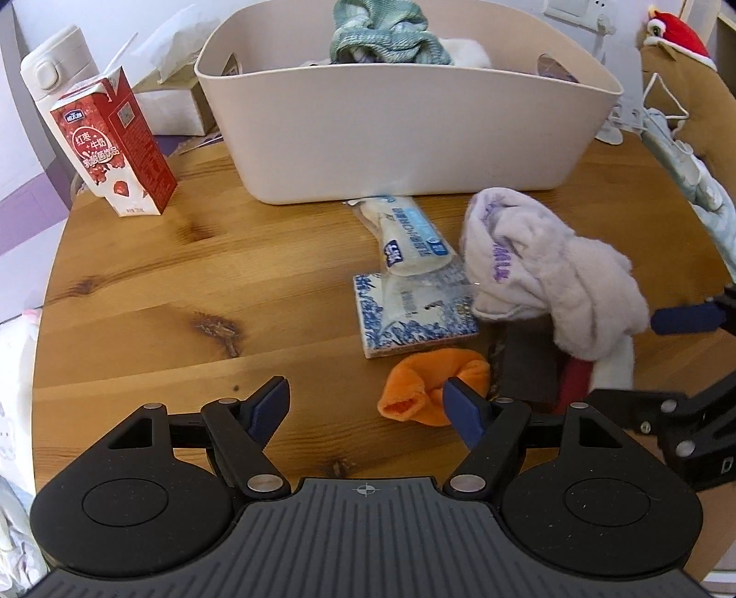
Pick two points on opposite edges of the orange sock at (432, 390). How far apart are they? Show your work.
True size ~ 4.3 cm
Edge pixels: (428, 426), (439, 348)
Size in the image = sqrt((439 - 428)**2 + (426 - 348)**2) = 79 px
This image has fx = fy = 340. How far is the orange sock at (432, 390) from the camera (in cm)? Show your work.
Depth = focal length * true size / size in the image = 340 * 4.3 / 79 = 18.5 cm
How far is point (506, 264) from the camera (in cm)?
15.5
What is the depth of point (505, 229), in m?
0.157
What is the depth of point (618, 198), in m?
0.283
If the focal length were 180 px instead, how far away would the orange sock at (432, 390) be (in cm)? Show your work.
Depth = focal length * true size / size in the image = 180 * 4.3 / 79 = 9.8 cm
